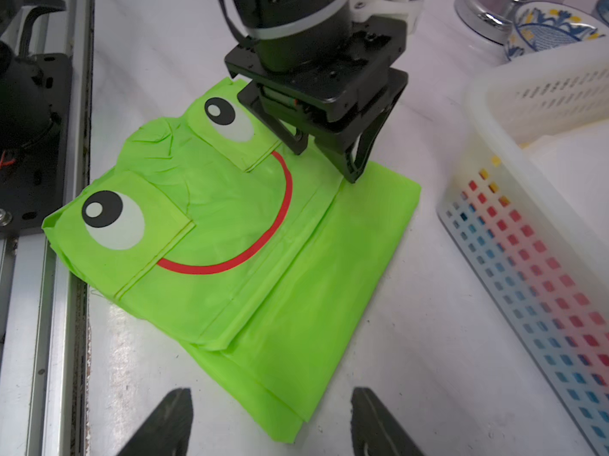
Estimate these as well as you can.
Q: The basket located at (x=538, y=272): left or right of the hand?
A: right
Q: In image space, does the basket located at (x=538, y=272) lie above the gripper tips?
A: yes
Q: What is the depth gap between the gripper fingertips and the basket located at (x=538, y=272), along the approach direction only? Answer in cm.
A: roughly 9 cm
